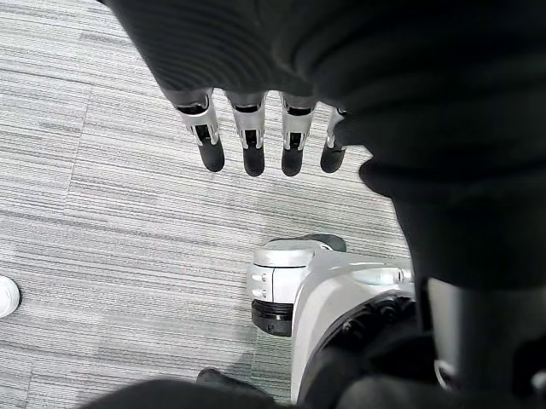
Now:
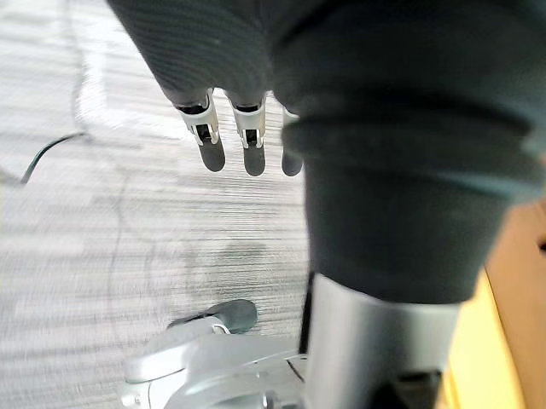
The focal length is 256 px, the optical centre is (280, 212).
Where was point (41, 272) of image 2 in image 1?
[179, 182]
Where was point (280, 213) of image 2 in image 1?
hidden
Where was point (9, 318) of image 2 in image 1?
[155, 214]
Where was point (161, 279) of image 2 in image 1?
[270, 206]
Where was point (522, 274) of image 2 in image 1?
out of view
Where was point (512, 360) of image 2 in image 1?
out of view
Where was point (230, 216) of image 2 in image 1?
hidden
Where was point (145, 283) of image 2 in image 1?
[257, 207]
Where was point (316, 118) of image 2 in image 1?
on the gripper
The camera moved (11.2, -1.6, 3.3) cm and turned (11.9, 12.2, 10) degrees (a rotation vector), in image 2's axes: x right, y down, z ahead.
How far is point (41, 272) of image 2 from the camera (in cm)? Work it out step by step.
Match in image 1: (179, 182)
Lens distortion: small
With the camera's turn undone = (179, 182) rotated by (-11.9, -12.2, -10) degrees = (109, 260)
Shift in x = 109 − 41 = 68 px
Pixels from centre = 109 − 280 = -171 px
Depth = (focal length × move right − pixels from centre × move ahead) ÷ shift = (256 × 11.2 − (-171) × 3.3) ÷ 68 = (2867.2 − (-564.3)) ÷ 68 = 3431.5 ÷ 68 = 50.5 cm
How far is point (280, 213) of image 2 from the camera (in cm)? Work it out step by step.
Match in image 1: hidden, so can't triangulate
Depth ≈ 67.2 cm
